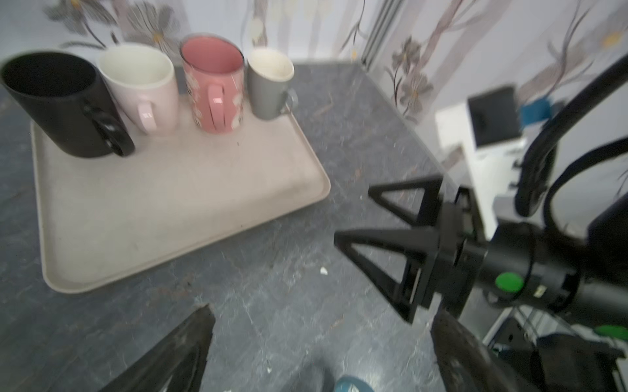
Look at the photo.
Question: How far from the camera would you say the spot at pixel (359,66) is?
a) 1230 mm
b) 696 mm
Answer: b

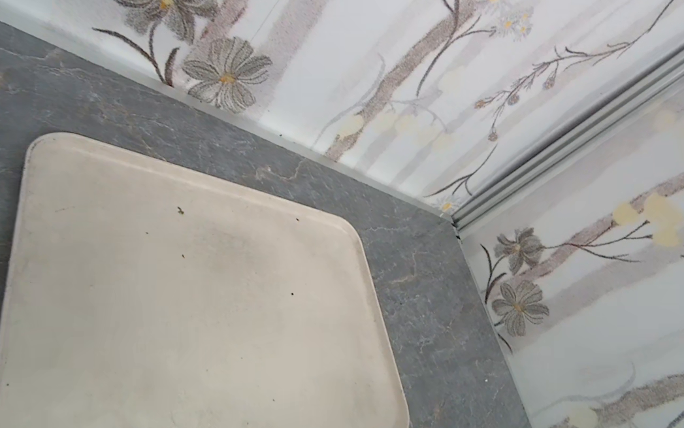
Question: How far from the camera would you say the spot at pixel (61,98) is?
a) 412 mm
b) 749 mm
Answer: a

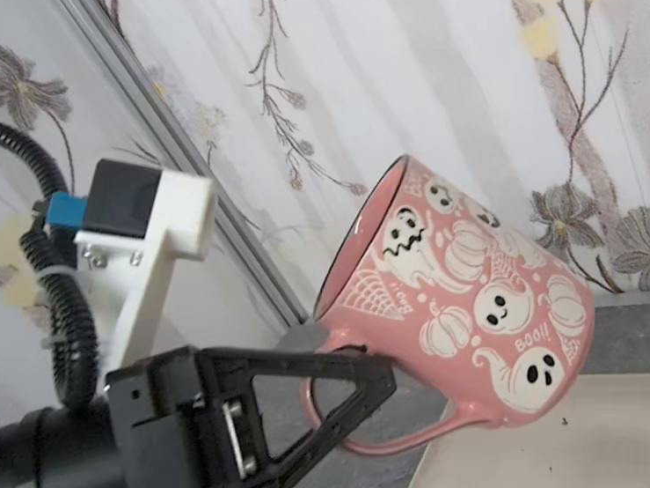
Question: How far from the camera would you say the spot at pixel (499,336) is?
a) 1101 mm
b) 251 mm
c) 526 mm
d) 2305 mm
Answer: b

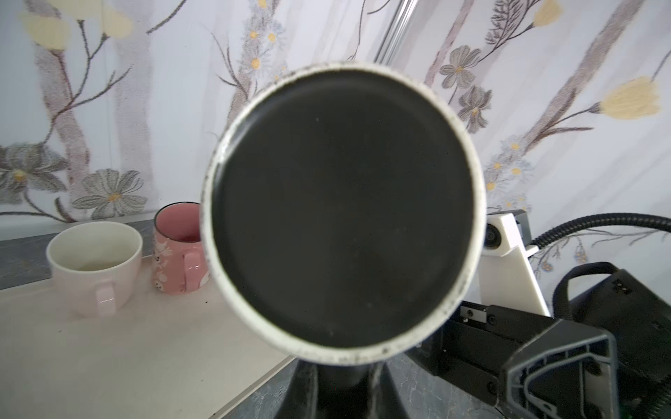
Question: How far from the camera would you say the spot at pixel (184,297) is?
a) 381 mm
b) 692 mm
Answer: a

